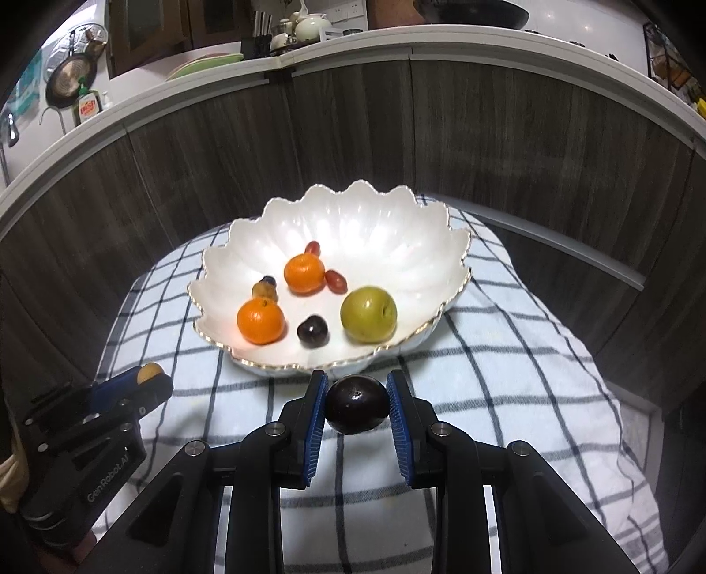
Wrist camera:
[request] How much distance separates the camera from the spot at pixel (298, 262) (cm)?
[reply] 28.2 cm
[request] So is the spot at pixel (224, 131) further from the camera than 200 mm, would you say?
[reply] yes
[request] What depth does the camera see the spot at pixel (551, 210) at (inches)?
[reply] 16.4 in
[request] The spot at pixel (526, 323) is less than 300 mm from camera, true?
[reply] yes
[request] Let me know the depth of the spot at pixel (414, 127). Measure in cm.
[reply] 48.0 cm
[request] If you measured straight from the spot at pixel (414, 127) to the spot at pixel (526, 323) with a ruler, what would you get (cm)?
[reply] 46.6 cm
